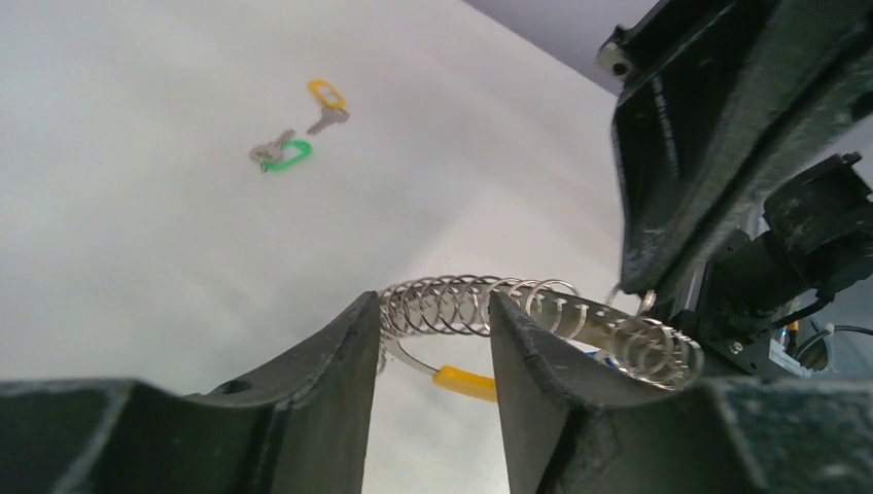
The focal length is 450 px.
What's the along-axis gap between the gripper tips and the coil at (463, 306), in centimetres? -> 0.8
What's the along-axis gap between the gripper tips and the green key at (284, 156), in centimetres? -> 22.6
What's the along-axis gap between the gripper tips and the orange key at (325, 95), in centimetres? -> 32.6
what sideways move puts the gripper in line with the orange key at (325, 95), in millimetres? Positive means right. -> -112
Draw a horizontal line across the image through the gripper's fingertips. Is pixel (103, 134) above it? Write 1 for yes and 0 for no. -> 1
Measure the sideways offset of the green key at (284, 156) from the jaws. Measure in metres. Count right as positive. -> -0.132
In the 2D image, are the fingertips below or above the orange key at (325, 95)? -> below
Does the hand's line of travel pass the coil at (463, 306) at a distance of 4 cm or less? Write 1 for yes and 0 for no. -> 1
